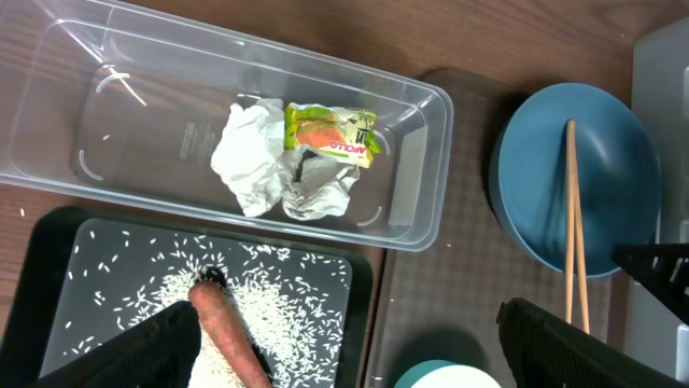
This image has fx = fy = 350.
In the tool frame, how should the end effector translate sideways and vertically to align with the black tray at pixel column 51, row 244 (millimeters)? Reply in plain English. The alignment correction needed for the black tray at pixel column 51, row 244 in the gripper's own frame is 244mm left and 90mm down.
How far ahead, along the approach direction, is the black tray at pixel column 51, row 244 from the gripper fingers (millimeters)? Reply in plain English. The gripper's remaining advance to be level with the black tray at pixel column 51, row 244 is 167mm.
